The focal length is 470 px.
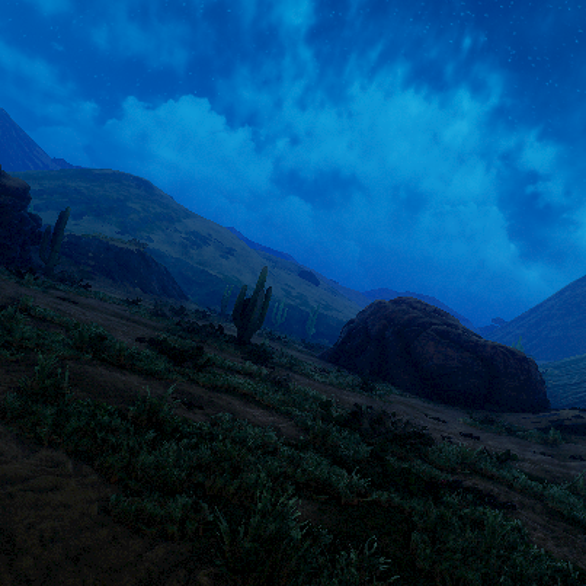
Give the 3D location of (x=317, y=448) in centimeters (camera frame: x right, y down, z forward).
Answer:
(31, 189, 542)

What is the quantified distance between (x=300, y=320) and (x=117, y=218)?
30.9 metres

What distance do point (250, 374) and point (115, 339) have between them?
126 inches

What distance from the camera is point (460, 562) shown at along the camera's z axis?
3.26m

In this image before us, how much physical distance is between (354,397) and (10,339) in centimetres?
838

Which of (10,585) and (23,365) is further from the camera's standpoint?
(23,365)

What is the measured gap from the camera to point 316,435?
578cm

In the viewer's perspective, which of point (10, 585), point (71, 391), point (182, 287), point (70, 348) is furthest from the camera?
point (182, 287)

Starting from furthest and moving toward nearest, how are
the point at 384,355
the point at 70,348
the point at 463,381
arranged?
the point at 384,355, the point at 463,381, the point at 70,348

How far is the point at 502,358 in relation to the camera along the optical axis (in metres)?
20.0

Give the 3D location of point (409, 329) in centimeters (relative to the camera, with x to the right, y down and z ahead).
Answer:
(567, 189, 2250)

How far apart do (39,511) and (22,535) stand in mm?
294

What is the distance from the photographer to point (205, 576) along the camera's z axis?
237 cm

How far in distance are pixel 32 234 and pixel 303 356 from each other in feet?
52.3

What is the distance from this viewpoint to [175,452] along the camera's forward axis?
3.87m

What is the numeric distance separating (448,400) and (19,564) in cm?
2051

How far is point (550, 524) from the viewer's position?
5847 mm

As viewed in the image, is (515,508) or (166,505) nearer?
(166,505)

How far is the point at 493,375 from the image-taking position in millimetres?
19891

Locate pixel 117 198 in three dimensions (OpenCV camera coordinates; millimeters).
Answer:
(-27791, -14427, 76007)

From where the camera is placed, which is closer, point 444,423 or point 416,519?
point 416,519

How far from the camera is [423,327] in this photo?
22.8 m

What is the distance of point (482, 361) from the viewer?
801 inches
